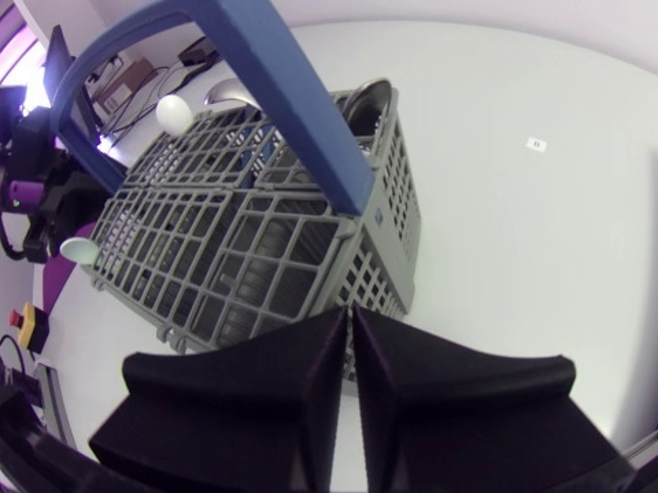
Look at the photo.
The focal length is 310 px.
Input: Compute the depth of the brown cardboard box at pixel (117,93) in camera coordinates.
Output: about 1408 millimeters
